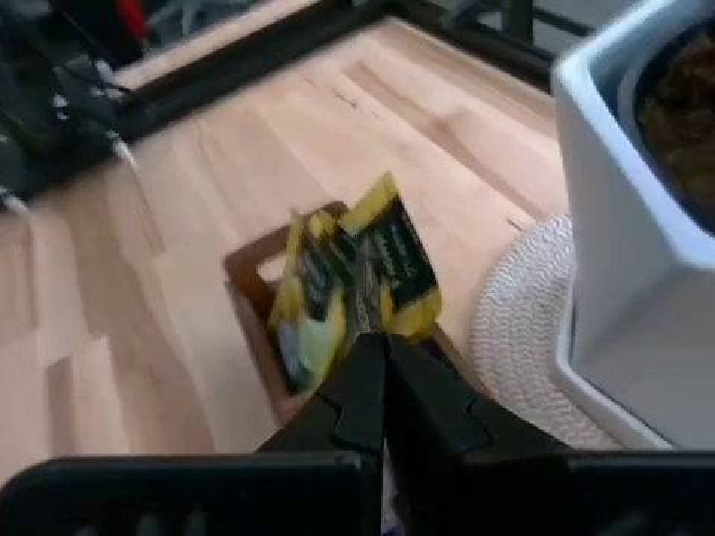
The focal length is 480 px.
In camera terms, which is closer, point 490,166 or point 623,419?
point 623,419

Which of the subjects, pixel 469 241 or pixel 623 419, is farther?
pixel 469 241

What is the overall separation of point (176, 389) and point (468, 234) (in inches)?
7.67

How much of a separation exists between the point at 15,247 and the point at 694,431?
1.537ft

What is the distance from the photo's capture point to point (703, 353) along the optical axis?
116 millimetres

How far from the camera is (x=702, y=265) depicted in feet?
0.302

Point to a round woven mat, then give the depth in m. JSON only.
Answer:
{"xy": [529, 328], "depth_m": 0.240}

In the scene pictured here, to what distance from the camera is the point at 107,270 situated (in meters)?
0.351

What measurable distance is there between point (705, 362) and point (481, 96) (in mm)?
309

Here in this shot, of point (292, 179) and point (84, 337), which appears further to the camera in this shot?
point (292, 179)

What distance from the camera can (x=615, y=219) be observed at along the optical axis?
12.1 cm

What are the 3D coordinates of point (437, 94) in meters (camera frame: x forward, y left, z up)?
(0.400, -0.066, 0.144)

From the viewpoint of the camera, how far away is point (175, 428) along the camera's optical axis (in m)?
0.255

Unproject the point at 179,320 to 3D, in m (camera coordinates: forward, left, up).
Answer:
(0.303, 0.113, -0.034)

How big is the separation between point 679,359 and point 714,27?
9.9 centimetres

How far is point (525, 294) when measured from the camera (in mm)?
253

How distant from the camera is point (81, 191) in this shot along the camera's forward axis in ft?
1.404

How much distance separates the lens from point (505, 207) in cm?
30.3
